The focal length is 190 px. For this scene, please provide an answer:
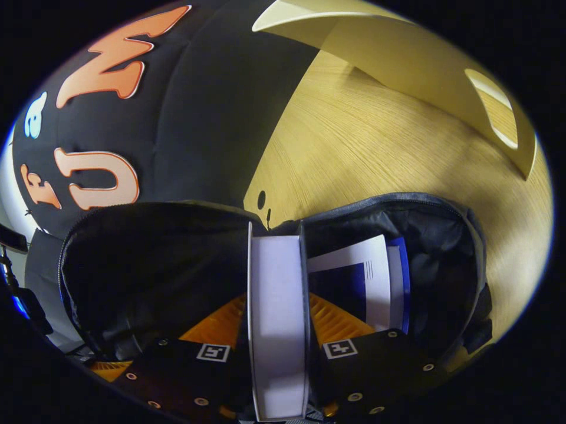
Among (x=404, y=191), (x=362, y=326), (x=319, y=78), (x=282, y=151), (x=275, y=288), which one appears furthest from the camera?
(x=282, y=151)

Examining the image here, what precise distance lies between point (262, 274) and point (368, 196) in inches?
6.39

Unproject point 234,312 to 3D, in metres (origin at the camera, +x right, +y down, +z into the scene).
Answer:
(-0.031, 0.076, 0.107)

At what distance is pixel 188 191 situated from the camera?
0.545 meters

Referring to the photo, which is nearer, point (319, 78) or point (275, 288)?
point (275, 288)

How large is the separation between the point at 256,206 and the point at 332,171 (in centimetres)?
32.5

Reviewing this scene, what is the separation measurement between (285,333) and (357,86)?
0.350 metres

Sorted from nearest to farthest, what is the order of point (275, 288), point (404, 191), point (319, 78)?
point (275, 288) → point (404, 191) → point (319, 78)

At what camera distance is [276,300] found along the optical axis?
0.109 metres

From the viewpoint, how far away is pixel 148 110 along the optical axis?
0.275 m

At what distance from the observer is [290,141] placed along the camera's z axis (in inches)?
15.36

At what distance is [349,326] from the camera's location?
0.283 feet

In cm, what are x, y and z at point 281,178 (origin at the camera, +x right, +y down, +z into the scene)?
(-0.3, -8.7, 42.1)

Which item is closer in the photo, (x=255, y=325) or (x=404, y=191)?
(x=255, y=325)

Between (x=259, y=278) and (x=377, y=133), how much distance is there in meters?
0.224

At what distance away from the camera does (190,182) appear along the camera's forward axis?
51.5 centimetres

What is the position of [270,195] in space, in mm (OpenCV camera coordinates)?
(-31, -46, 470)

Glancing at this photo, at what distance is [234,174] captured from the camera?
564mm

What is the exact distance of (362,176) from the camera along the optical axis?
0.721ft

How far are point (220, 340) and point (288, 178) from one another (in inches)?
14.05

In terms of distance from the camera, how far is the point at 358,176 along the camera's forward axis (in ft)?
0.745

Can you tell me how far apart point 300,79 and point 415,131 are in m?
0.375

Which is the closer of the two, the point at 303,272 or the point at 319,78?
the point at 303,272
